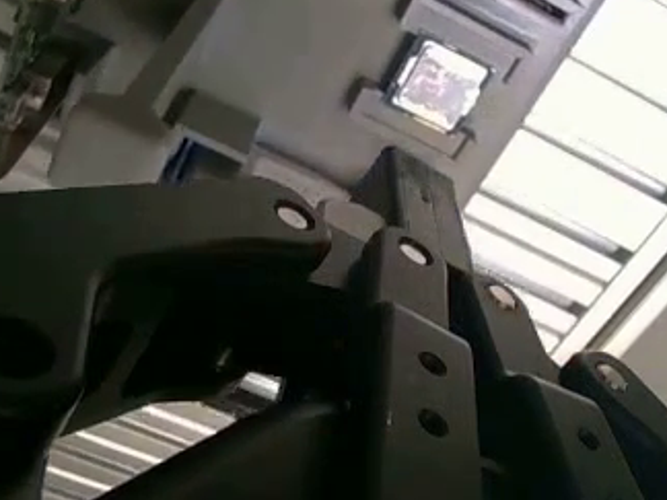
Taking depth into account, the point at column 11, row 13 and the point at column 593, row 297 are 32 centimeters apart.
The point at column 11, row 13 is at a depth of 36 centimeters.
The depth of the point at column 291, row 260 is 11 centimeters.
From the camera's viewpoint, the farther of the point at column 320, row 389 and the point at column 530, row 145 is the point at column 530, row 145.
From where the picture was taken, the point at column 278, row 252 is about 10 centimeters away.
In this image, the depth of the point at column 593, row 297 is roughly 43 centimeters.
